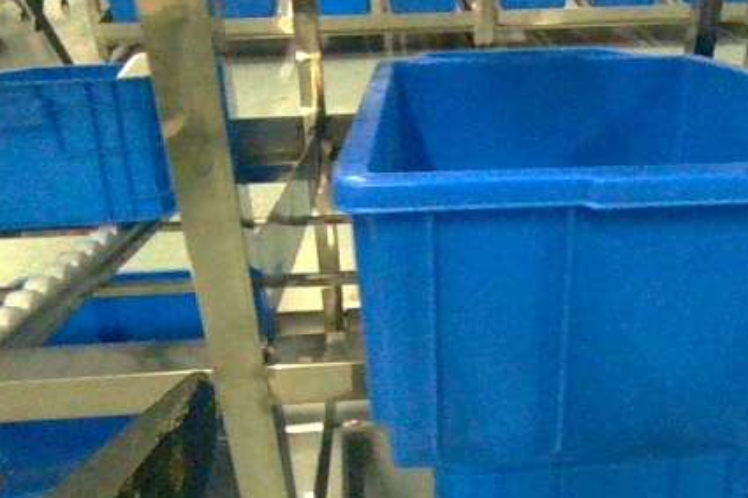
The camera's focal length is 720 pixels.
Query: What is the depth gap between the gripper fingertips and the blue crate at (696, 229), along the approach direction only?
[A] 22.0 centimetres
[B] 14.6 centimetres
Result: A
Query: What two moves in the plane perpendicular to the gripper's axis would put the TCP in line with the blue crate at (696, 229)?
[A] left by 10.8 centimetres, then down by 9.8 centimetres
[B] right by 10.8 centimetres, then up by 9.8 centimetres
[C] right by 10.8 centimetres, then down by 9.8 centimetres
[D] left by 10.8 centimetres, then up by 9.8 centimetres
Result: C
